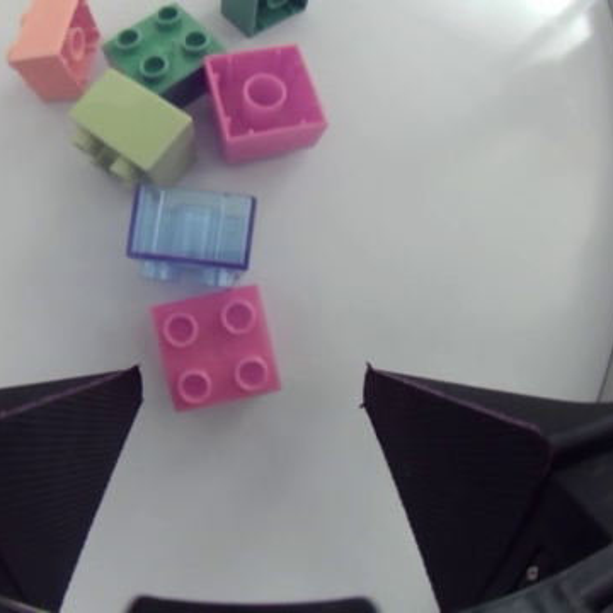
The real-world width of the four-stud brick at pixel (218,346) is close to 3.1 centimeters.
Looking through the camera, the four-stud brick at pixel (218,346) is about 10.5 centimeters away.
